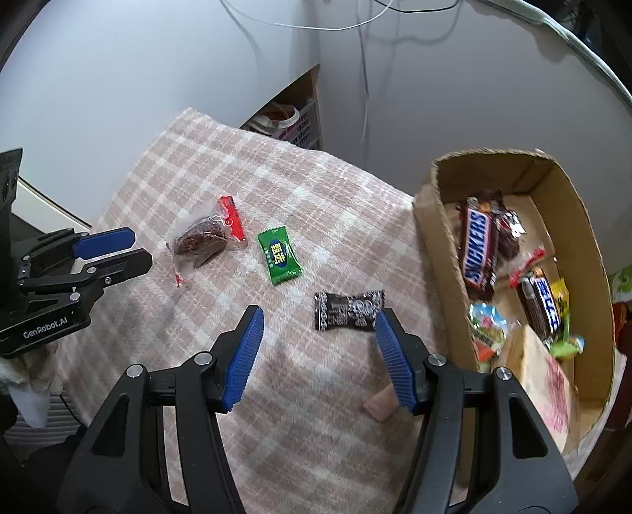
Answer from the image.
What distance separates pixel x=313, y=386 from the camera (cm)?
Answer: Roughly 15.7 cm.
Report the depth value at pixel x=264, y=420. Answer in cm.
Answer: 14.9 cm.
Given pixel x=269, y=423 and pixel x=273, y=176, return the one closer to the camera.
Answer: That's pixel x=269, y=423.
